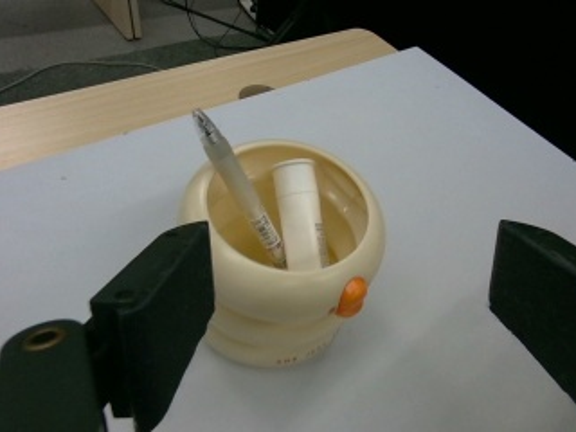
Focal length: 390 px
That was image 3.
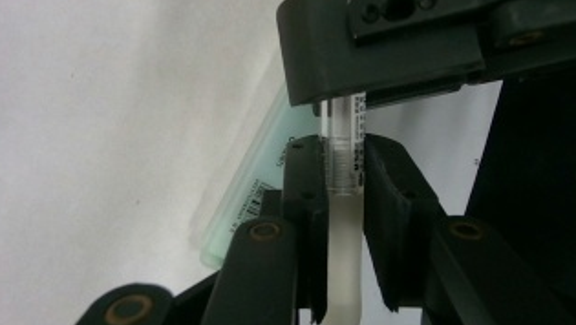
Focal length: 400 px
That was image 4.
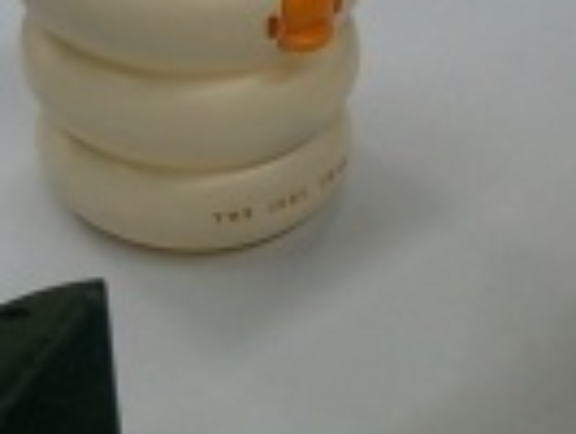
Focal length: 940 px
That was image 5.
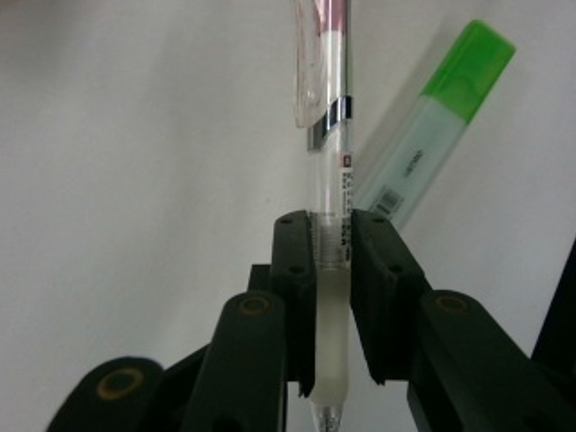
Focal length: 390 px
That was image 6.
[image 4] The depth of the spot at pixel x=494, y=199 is 186 millimetres.
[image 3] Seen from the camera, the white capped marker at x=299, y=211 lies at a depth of 206 millimetres.
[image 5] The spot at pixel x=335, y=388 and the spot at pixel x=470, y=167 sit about 117 millimetres from each other.
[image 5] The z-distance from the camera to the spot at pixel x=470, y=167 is 343 millimetres.
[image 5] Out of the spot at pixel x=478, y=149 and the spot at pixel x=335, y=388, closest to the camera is the spot at pixel x=335, y=388.
